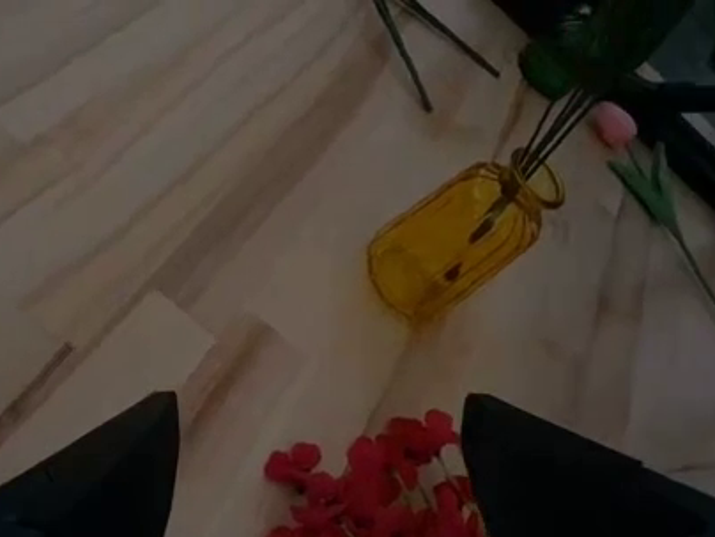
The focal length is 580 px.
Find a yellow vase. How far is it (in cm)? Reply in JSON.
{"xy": [445, 247], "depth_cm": 31.9}
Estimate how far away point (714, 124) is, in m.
0.634
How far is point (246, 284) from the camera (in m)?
0.317
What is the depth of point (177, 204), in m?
0.318
